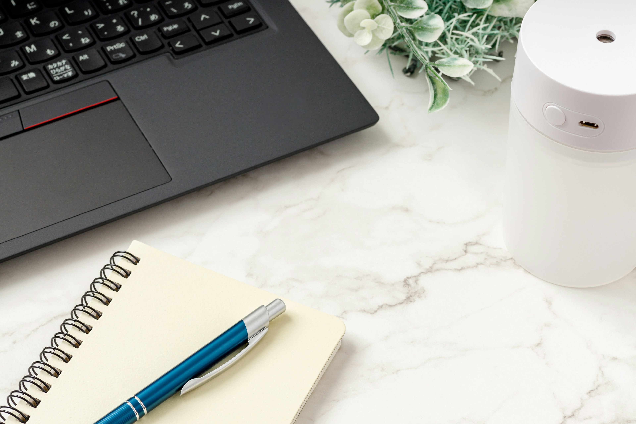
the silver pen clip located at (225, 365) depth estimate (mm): 339
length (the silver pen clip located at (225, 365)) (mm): 43
